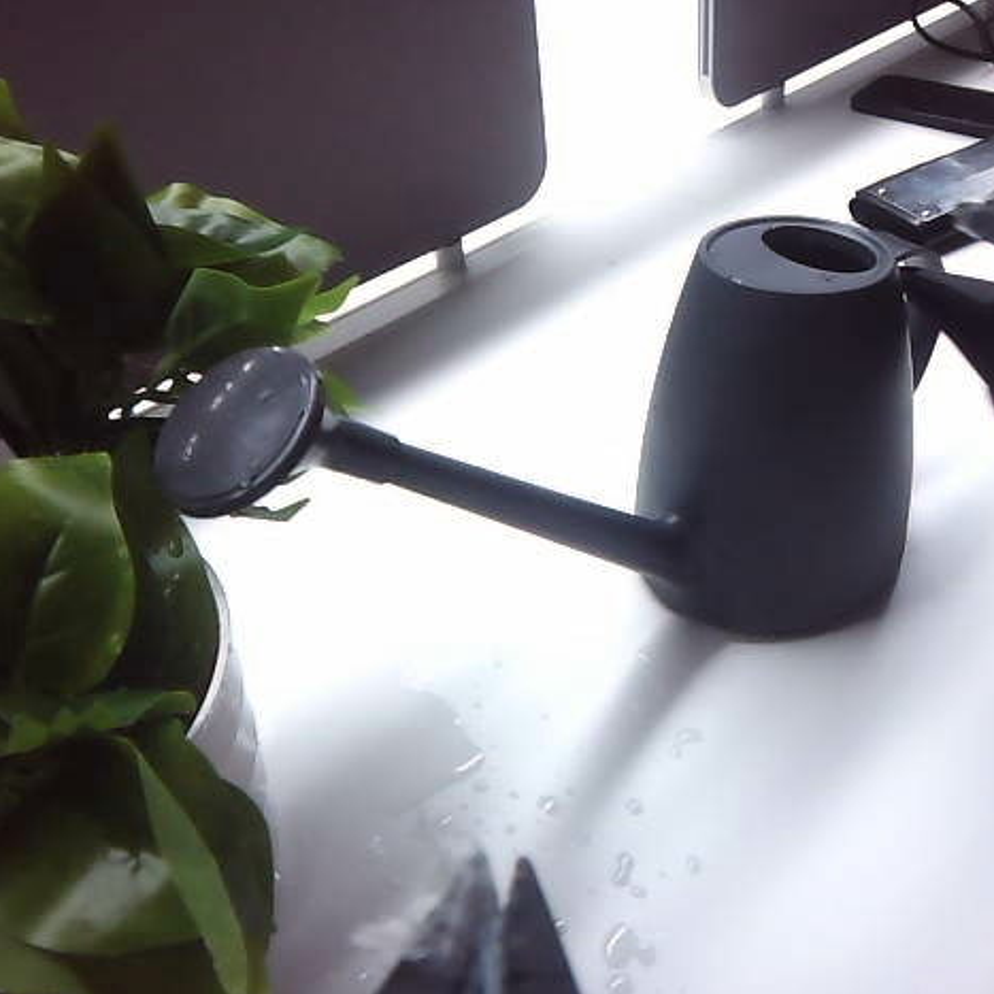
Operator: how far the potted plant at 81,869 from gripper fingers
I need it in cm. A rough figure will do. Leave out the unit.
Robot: 13
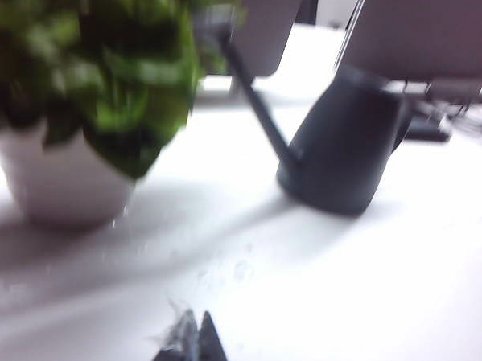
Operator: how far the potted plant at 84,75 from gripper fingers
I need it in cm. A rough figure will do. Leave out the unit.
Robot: 15
